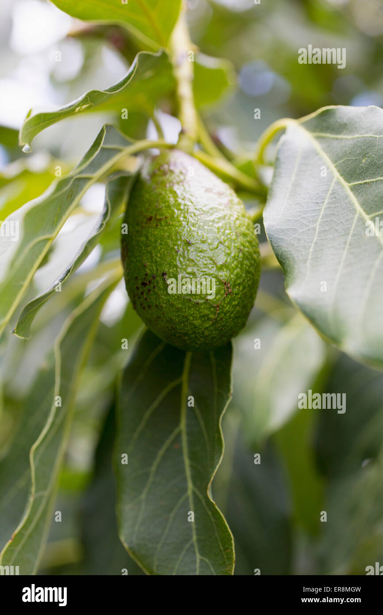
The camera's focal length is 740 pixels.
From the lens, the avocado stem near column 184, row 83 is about 44.3cm away.
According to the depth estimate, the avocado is 33.3cm from the camera.
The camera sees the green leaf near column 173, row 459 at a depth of 39.9cm.
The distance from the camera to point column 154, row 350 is 41.2cm.
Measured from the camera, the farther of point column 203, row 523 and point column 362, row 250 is point column 203, row 523.
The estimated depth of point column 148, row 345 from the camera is 41.2cm.
